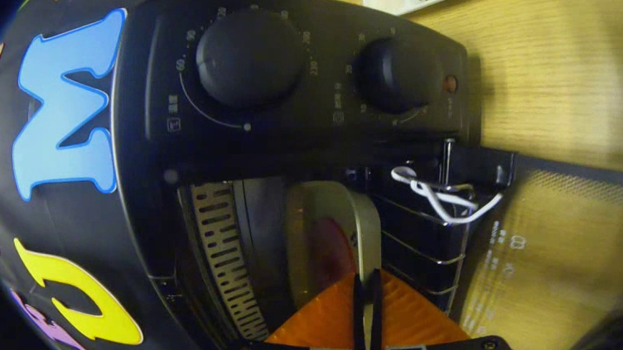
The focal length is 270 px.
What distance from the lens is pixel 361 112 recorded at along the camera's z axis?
10.5 centimetres

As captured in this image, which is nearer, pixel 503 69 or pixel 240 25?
pixel 240 25

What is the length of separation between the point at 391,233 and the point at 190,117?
0.406ft

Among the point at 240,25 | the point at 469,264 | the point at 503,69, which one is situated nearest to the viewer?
the point at 240,25

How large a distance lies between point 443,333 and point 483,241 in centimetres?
11.0

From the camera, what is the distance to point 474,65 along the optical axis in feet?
0.455

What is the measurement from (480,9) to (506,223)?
0.556ft

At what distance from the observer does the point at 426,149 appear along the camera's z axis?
0.423 feet

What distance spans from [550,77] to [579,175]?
6.5cm

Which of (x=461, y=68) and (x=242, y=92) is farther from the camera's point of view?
(x=461, y=68)

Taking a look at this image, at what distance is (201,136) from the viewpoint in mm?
83

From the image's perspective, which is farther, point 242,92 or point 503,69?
point 503,69

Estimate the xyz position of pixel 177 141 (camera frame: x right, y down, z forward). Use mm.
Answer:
(-46, -12, 80)

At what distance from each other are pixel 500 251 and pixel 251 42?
0.640 feet

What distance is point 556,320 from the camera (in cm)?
9.1

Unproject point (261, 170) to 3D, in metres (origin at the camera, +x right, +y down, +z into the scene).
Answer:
(-0.019, -0.002, 0.100)

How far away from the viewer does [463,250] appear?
0.111 m

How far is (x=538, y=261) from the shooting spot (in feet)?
0.367

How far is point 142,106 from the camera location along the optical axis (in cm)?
7.2

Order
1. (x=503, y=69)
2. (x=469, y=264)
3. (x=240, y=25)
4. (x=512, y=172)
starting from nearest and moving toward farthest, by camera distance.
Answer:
(x=240, y=25) → (x=512, y=172) → (x=503, y=69) → (x=469, y=264)

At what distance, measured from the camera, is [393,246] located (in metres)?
0.144

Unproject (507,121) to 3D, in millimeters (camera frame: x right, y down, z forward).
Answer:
(118, -37, 126)

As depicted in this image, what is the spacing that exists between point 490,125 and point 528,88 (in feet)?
0.132
